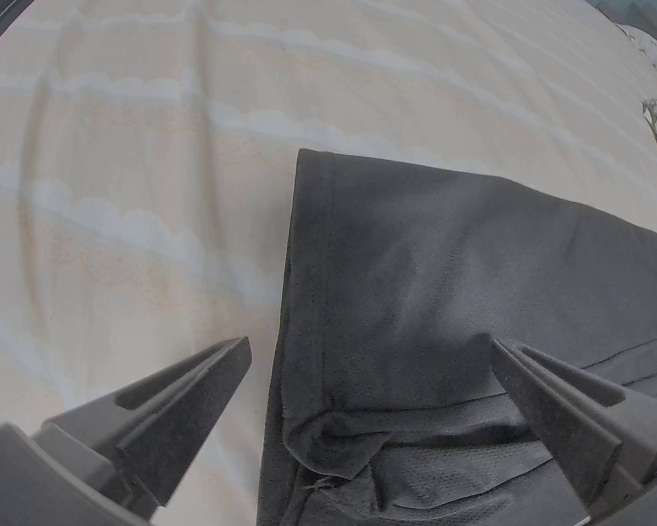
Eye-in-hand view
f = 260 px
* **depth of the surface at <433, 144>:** 0.13 m
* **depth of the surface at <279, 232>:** 0.11 m
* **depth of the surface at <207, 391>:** 0.07 m
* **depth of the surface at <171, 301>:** 0.10 m
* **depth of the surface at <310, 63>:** 0.13 m
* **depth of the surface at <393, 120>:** 0.13 m
